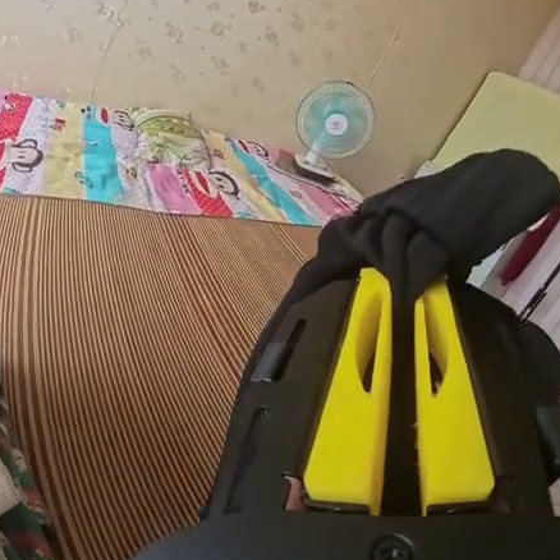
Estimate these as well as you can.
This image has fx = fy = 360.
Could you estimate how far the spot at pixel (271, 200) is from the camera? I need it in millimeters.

Its depth is about 1406 mm.

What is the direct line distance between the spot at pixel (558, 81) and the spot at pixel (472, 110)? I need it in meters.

Roughly 0.793 m.

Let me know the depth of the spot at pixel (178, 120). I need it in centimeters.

Estimated at 151.1 cm.

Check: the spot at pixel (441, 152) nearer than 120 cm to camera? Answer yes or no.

no

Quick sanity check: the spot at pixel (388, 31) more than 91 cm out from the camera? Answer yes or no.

yes

